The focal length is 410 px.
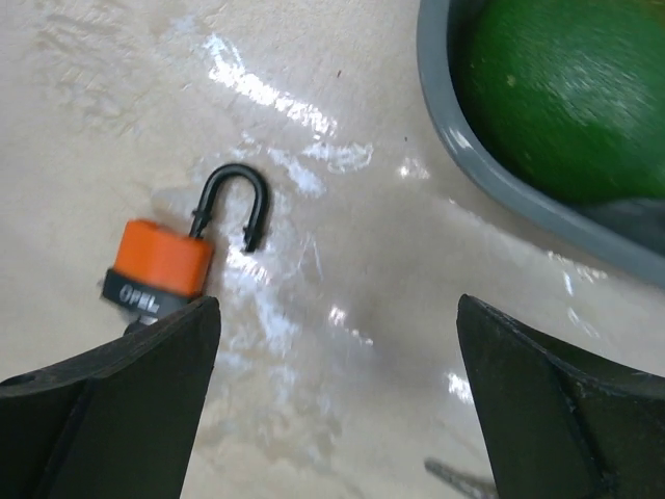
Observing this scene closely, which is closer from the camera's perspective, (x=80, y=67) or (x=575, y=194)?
(x=575, y=194)

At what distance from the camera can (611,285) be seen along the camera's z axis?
177 millimetres

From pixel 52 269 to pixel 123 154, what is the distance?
7.9 centimetres

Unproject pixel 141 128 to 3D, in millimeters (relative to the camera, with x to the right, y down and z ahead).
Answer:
(-101, -65, 205)

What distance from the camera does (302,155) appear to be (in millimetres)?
193

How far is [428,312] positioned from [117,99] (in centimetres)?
18.8

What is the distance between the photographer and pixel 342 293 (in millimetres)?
198

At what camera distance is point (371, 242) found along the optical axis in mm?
193

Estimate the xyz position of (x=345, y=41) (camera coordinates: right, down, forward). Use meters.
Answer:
(0.002, -0.097, 0.184)

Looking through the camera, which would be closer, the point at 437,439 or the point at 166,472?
the point at 166,472

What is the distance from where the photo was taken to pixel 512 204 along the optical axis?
120mm

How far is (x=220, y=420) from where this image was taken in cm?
21.8

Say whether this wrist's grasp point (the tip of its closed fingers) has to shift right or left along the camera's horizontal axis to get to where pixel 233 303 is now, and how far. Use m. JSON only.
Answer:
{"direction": "left", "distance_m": 0.053}

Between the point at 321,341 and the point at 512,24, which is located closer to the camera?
the point at 512,24

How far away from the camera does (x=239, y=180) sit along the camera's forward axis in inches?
7.88

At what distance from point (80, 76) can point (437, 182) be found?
0.619 ft

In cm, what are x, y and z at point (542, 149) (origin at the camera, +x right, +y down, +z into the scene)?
(5.9, -3.1, 11.9)

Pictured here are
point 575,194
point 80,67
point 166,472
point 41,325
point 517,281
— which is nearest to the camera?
point 166,472

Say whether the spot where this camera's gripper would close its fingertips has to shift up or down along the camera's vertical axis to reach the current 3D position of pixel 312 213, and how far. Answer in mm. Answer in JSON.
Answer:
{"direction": "up", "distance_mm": 38}

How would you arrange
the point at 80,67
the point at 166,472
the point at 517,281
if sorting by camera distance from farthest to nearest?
the point at 80,67 → the point at 517,281 → the point at 166,472

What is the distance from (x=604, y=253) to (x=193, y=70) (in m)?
0.190

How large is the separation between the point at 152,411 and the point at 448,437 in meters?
0.150

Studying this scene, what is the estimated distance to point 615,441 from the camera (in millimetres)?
63

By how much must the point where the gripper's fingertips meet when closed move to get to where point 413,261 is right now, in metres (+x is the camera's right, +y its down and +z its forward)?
(0.035, -0.015, 0.041)

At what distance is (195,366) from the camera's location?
0.123 metres

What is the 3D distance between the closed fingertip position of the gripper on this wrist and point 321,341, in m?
0.060

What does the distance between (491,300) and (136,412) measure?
0.151m
